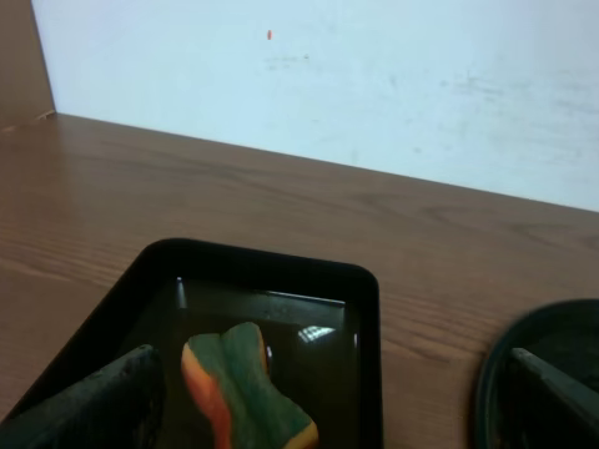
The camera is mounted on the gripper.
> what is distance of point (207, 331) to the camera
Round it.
It's roughly 31 centimeters from the lens.
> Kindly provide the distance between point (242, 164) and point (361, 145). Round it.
Straight line: 17 centimeters.
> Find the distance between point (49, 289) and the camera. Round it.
It's 34 centimeters away.
